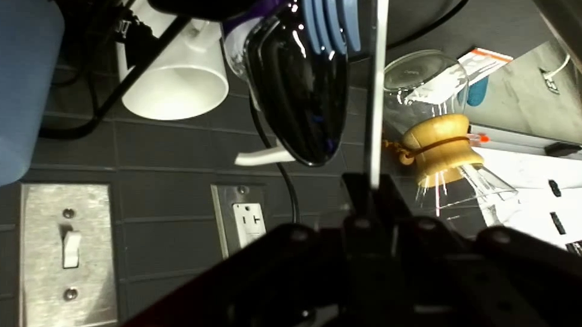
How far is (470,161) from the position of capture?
0.56 metres

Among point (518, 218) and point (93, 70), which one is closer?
point (93, 70)

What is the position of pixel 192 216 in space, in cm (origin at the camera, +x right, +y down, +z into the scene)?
(-9.0, 4.8, 40.3)

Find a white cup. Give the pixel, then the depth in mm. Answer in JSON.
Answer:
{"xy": [177, 80], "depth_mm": 366}

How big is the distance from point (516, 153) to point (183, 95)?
1183 millimetres

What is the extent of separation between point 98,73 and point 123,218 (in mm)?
122

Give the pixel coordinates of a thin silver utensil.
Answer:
[380,60]

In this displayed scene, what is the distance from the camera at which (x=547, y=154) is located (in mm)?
1455

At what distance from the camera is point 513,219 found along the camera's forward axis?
1129 mm

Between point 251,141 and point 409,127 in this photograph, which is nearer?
point 251,141

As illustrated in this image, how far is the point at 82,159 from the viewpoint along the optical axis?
1.166 ft

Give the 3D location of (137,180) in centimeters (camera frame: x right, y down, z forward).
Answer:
(-13.3, 1.5, 38.0)

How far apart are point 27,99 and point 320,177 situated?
33.6 cm

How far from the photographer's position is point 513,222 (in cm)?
112.3

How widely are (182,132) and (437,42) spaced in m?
0.36

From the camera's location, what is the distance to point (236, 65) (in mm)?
265

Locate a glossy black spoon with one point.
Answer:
(299, 84)

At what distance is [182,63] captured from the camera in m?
0.32

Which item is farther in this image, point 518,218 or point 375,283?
point 518,218

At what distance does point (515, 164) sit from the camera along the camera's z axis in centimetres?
126.6
